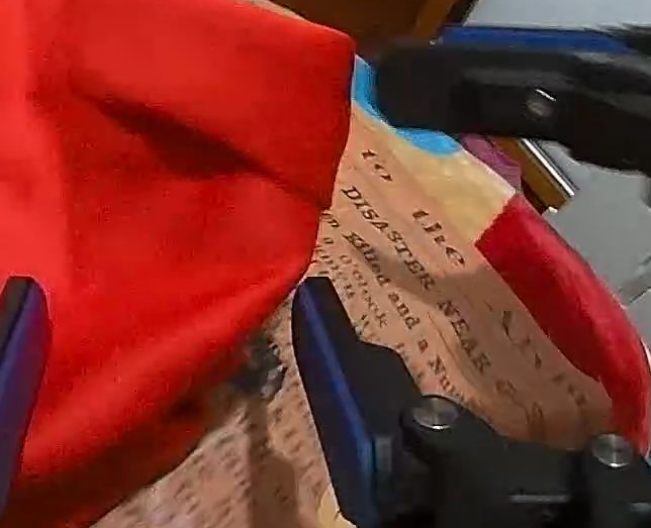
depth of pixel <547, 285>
roughly 12.7 inches

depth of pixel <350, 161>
roughly 12.6 inches

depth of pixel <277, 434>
roughly 7.6 inches

